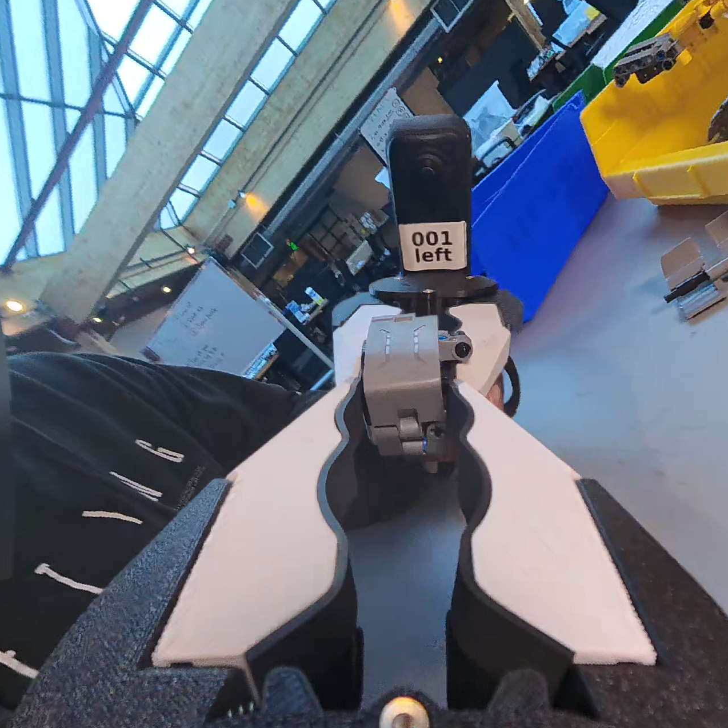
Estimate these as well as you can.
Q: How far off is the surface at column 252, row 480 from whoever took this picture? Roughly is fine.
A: 9 cm
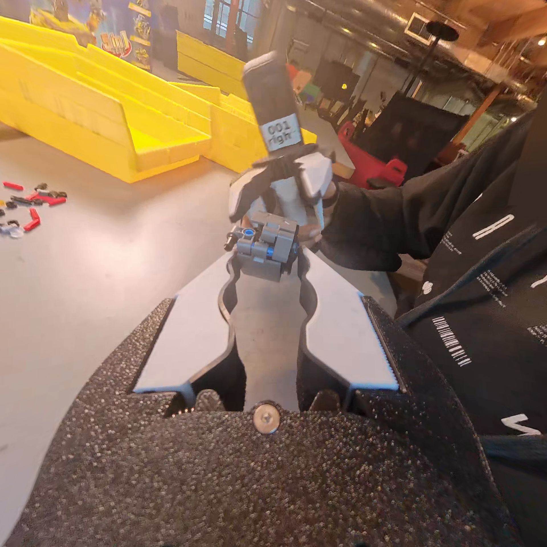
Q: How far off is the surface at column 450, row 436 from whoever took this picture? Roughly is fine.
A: 5 cm
